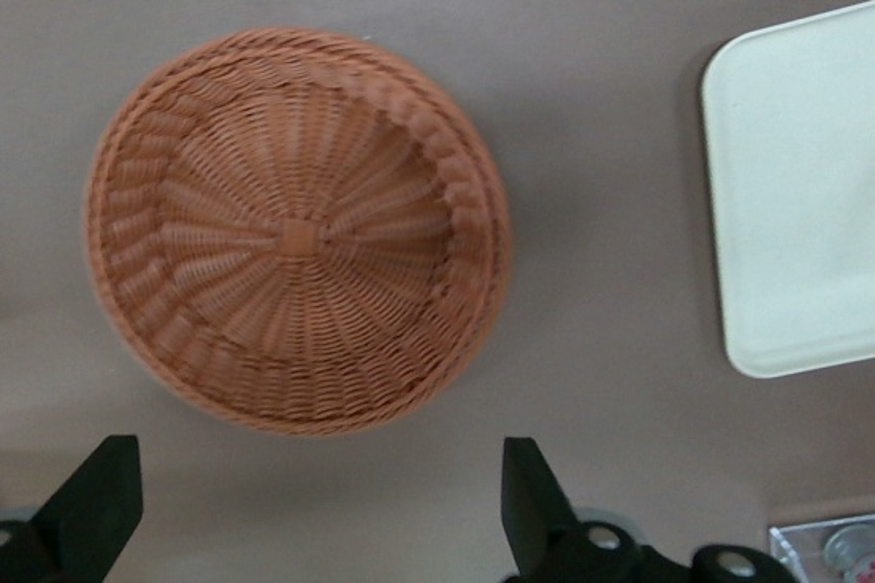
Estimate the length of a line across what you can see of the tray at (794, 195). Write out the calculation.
Physical size ~ 26.7 cm
Opposite edges: (787, 22), (787, 374)
Apparent size = 374 - 22 = 352 px
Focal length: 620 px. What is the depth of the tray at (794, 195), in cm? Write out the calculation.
Depth = focal length * physical size / apparent size = 620 * 26.7 / 352 = 47.0 cm
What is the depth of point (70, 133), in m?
0.458
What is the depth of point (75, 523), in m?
0.116
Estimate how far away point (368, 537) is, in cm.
56.6
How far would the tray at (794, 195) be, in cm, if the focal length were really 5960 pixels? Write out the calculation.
Depth = focal length * physical size / apparent size = 5960 * 26.7 / 352 = 452.1 cm
